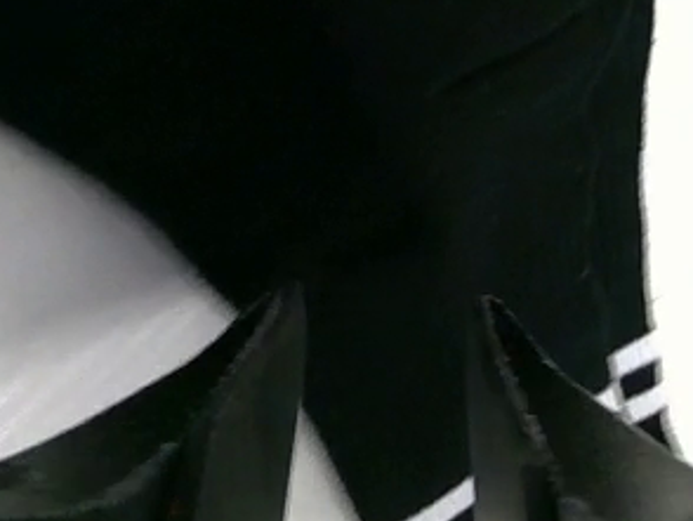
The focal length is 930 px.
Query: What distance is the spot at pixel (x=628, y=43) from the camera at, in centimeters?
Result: 18 cm
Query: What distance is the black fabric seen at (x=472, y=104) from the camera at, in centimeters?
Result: 16 cm
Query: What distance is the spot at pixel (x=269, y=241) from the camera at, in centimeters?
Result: 16 cm
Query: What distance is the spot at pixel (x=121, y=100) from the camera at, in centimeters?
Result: 13 cm
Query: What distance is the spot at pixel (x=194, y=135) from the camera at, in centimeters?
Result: 14 cm
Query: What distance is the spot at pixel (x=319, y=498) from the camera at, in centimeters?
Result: 20 cm
